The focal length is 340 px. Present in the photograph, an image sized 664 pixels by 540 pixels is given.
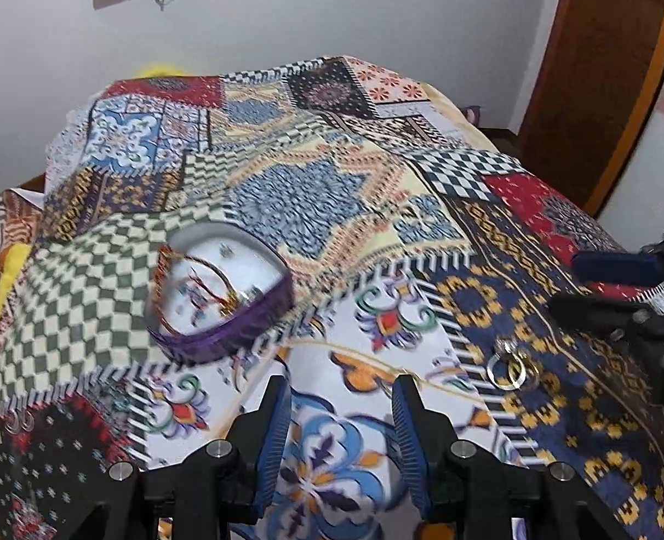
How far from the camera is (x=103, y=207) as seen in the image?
343 mm

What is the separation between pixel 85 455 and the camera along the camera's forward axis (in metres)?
0.145

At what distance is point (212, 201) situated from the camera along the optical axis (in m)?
0.302

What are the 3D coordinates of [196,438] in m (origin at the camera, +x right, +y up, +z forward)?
(-0.078, -0.094, 0.163)

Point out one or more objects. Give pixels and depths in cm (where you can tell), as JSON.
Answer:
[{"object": "patchwork bedspread", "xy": [320, 205], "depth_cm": 29.1}, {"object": "thin gold chain", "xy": [332, 346]}, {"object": "purple heart-shaped box", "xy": [220, 298], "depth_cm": 20.9}]

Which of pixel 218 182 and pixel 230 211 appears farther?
pixel 218 182

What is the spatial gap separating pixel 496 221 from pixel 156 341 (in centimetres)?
29.1

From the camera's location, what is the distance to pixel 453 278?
8.36 inches

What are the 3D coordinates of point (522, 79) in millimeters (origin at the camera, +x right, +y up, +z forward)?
(1198, 1262, 1665)

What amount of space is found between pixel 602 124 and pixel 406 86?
143.4cm

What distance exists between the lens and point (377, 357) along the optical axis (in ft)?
0.556

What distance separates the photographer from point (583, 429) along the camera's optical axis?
120 millimetres

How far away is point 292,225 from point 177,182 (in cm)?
21.6

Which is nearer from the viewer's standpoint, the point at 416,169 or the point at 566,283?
the point at 566,283

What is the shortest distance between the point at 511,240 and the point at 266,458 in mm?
260

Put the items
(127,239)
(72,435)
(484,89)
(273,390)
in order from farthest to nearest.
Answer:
1. (484,89)
2. (127,239)
3. (72,435)
4. (273,390)

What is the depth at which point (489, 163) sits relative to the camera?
0.369m

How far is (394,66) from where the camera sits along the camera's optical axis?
140.1 cm
